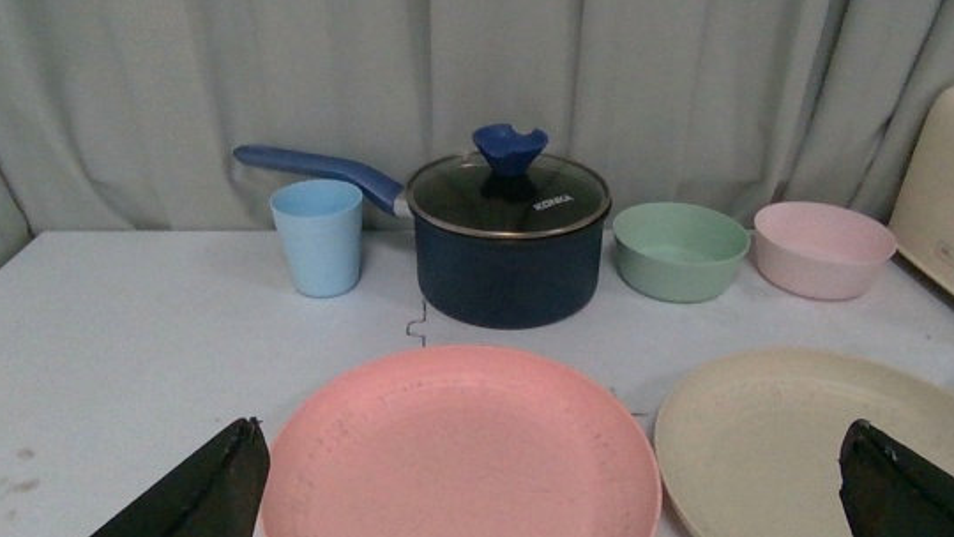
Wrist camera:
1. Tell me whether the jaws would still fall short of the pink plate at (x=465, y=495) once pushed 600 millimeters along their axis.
No
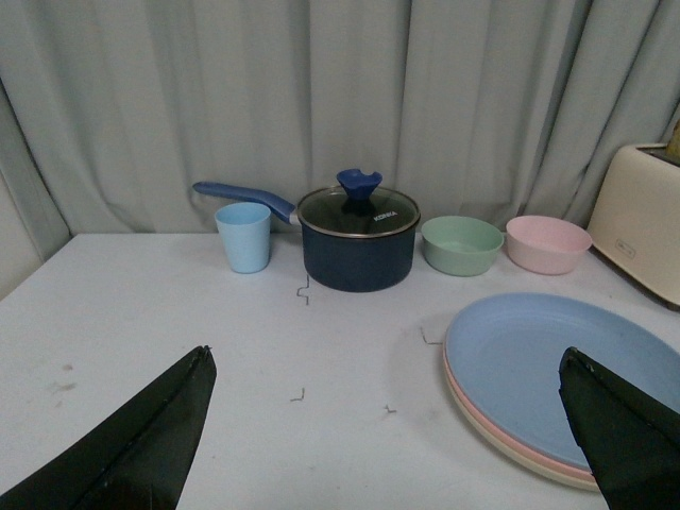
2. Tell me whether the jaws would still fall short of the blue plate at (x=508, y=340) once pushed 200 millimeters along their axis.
Yes
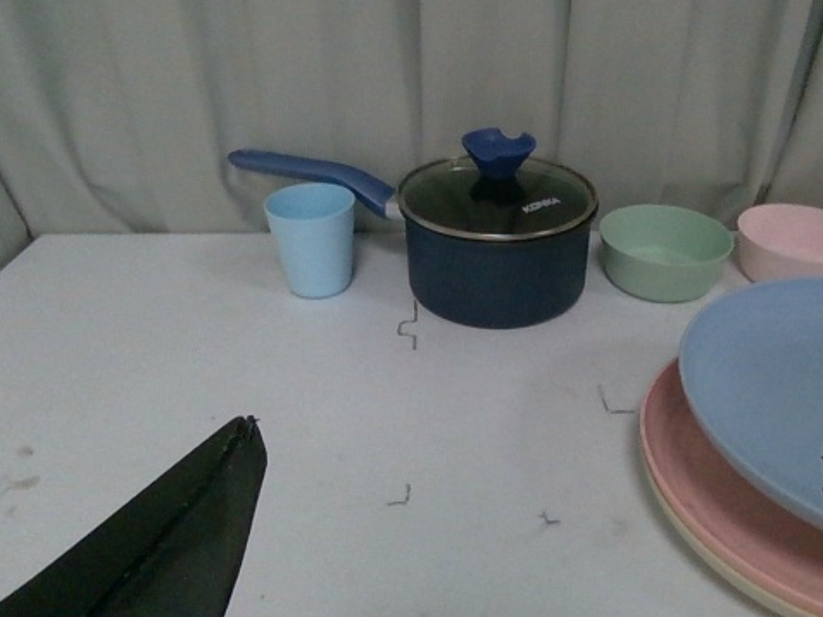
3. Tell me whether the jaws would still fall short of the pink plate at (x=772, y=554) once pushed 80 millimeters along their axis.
Yes
